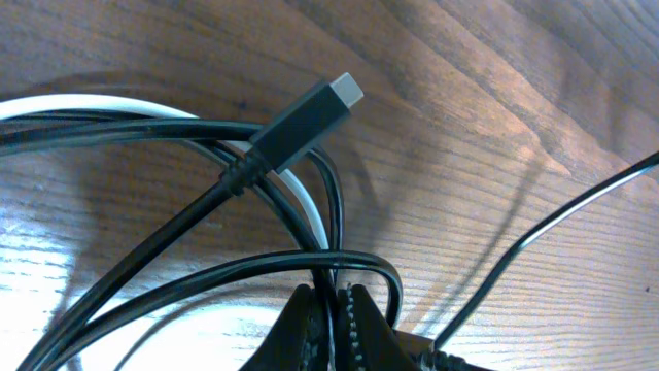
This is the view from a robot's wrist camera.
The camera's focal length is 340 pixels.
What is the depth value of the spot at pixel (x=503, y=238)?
15.8 centimeters
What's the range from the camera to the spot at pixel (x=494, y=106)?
13.7 centimeters
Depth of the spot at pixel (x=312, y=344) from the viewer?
7.7 centimeters
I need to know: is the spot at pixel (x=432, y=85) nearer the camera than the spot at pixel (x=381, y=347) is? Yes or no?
no
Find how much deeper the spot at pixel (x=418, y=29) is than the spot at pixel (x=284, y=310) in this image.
3.8 centimeters
